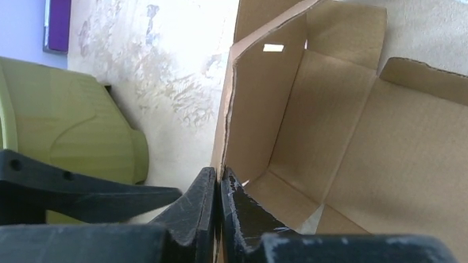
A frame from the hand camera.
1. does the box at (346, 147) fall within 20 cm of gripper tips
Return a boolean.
true
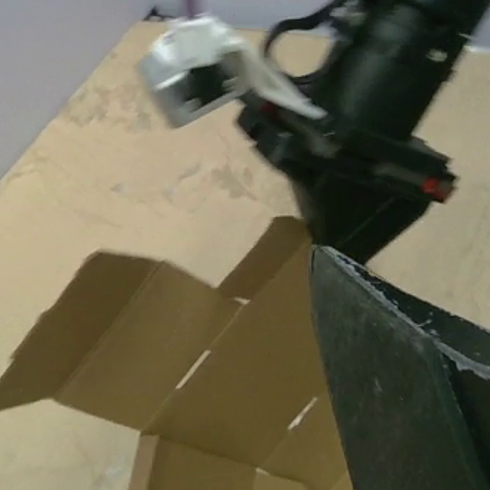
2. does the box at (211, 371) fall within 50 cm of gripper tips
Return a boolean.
true
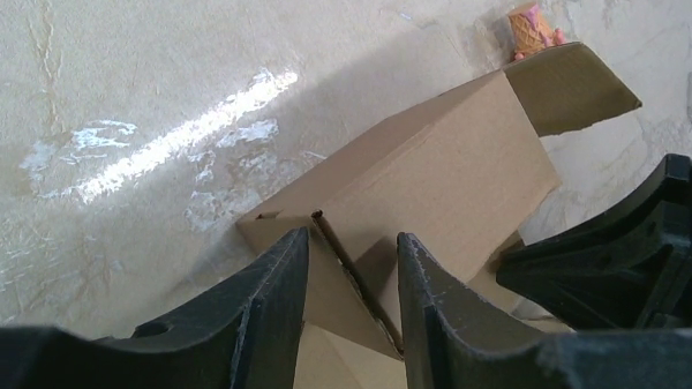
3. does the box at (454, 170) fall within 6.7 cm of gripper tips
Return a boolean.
true
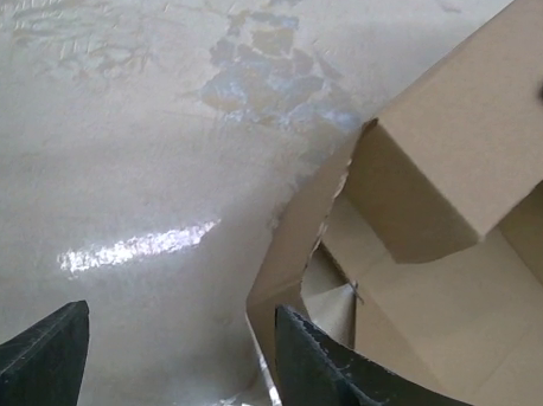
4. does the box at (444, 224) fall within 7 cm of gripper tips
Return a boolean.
false
